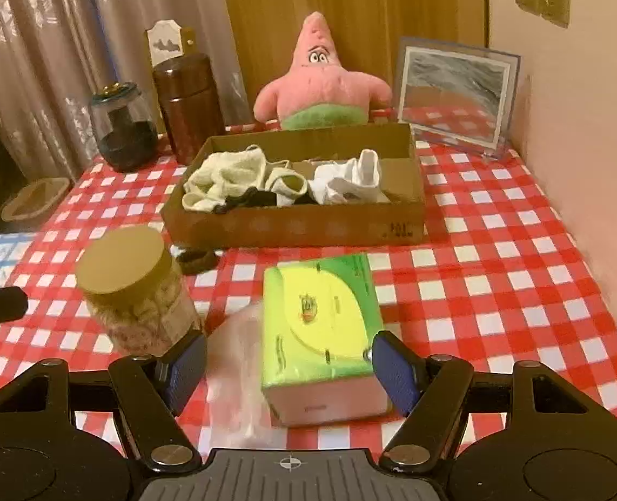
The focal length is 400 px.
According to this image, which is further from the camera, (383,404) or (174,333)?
(174,333)

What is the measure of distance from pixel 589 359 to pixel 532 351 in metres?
0.07

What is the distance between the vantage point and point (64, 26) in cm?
137.5

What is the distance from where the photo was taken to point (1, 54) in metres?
1.44

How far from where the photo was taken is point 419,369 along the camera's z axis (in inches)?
4.00

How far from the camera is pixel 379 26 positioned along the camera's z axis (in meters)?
0.68

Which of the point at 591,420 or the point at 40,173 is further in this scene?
the point at 40,173

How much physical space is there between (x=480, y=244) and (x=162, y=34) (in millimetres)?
1255

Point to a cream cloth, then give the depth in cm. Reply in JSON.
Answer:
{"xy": [225, 177], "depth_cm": 51.6}

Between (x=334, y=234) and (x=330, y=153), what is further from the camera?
(x=330, y=153)

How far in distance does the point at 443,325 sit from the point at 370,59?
56.2 cm

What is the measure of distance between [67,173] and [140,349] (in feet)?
6.58

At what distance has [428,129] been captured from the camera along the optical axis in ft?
2.17

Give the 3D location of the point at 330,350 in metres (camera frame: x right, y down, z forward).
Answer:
(0.017, 0.074, 0.295)

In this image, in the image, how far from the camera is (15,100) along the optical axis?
1.63m

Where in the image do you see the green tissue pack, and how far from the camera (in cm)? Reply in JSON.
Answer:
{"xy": [324, 328], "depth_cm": 31.1}

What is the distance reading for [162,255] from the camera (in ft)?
1.11

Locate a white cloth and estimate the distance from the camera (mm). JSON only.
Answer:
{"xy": [348, 184], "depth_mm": 456}

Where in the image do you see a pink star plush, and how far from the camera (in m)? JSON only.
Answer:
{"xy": [320, 76], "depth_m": 0.631}

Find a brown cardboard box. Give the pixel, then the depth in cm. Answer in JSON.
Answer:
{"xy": [290, 227], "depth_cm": 49.4}

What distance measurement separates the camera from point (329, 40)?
672 millimetres

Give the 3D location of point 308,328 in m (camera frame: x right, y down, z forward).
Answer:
(0.000, 0.061, 0.313)
